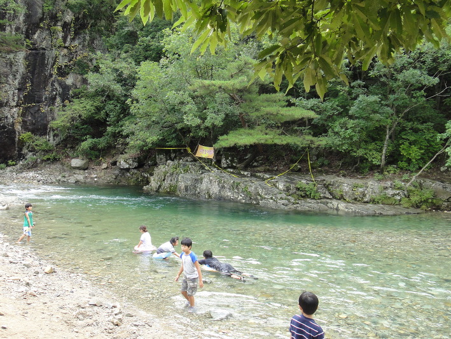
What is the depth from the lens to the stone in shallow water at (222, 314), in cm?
459.8
